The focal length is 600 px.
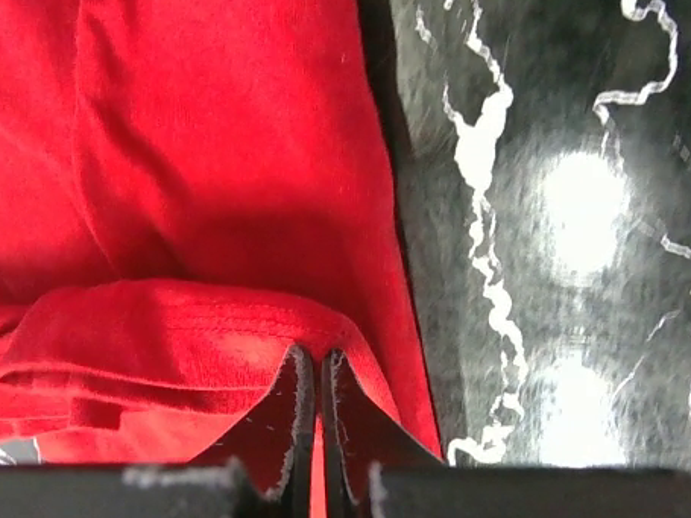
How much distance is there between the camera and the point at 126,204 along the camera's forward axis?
190mm

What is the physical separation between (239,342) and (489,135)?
0.088 meters

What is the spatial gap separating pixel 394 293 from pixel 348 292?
0.048 ft

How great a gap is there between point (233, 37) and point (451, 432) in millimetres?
165

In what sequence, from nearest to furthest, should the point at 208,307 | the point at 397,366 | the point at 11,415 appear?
the point at 208,307 → the point at 397,366 → the point at 11,415

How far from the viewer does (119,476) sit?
0.033m

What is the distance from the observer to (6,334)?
0.732 ft

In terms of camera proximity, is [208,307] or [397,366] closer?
[208,307]

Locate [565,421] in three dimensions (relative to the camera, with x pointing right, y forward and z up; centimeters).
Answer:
(7.8, 21.2, -5.8)

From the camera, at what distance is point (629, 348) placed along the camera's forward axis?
186 millimetres

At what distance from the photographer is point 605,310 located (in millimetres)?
182

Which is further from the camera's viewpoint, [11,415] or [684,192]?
[11,415]

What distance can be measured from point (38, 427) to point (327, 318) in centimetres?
15.1

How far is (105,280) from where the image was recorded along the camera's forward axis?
0.220 metres

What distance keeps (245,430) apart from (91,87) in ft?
0.410

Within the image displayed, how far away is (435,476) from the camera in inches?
1.33

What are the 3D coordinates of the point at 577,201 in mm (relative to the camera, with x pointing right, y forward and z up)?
(64, 166, 16)

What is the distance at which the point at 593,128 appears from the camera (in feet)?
0.505

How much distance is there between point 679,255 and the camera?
165mm

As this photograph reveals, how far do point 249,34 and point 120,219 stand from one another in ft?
0.257

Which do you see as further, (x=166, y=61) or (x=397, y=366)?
(x=397, y=366)

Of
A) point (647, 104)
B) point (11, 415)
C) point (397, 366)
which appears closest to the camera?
point (647, 104)

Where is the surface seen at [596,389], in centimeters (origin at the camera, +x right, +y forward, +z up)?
(8.4, 20.0, -4.4)
